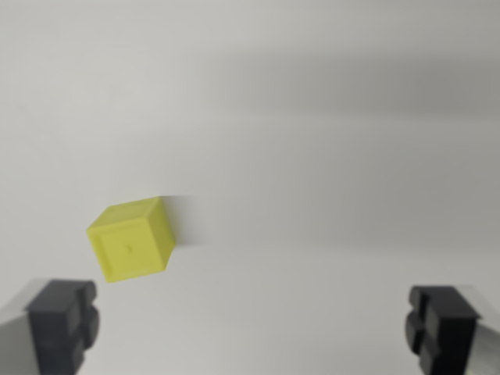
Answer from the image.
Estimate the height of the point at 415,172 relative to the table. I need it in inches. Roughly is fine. About 0 inches
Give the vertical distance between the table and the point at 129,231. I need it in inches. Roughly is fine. About 2 inches
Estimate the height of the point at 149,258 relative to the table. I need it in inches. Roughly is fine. About 2 inches
